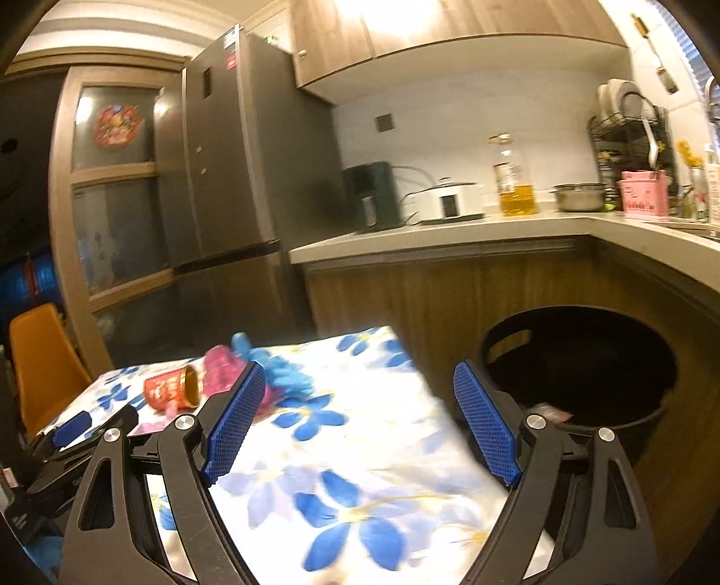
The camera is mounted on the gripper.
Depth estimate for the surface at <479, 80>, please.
94.0 centimeters
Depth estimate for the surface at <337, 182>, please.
129.5 centimeters
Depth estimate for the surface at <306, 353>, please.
50.2 centimeters
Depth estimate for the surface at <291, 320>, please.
94.9 centimeters
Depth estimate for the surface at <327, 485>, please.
19.9 centimeters
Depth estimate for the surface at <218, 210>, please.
89.2 centimeters
